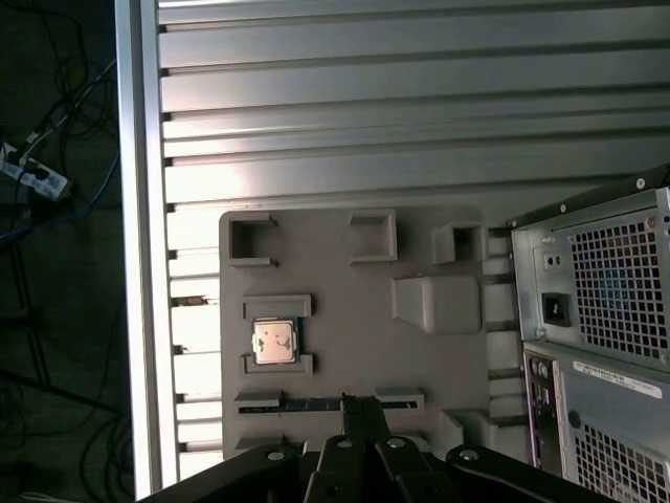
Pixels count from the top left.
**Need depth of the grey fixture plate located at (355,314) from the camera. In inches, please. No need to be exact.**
I'd say 13 inches.

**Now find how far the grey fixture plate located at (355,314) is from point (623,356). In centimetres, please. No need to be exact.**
Looks like 18 centimetres.

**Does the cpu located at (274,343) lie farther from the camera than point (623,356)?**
Yes

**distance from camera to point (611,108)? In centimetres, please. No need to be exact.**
36 centimetres or so.

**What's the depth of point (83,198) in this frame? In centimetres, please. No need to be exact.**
Somewhere near 117 centimetres.

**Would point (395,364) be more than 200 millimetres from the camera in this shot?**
Yes

